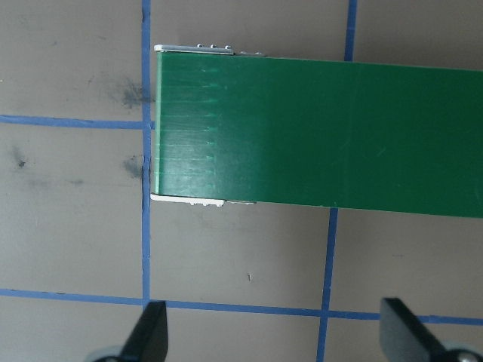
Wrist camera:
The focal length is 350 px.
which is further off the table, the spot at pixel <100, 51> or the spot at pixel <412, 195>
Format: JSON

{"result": "spot at pixel <412, 195>"}

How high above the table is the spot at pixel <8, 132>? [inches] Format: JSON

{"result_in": 0.0}

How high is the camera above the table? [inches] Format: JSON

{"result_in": 17.2}

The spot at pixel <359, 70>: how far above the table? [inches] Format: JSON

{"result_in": 2.6}

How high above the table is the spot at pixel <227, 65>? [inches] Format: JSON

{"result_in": 2.7}

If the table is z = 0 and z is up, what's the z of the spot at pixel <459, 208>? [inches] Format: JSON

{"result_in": 2.7}

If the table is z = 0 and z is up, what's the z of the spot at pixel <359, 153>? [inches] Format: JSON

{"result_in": 2.7}

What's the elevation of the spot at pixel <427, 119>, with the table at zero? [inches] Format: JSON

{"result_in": 2.6}

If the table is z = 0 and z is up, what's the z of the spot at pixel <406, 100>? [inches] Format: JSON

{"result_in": 2.6}

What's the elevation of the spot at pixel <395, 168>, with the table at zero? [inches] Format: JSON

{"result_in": 2.7}

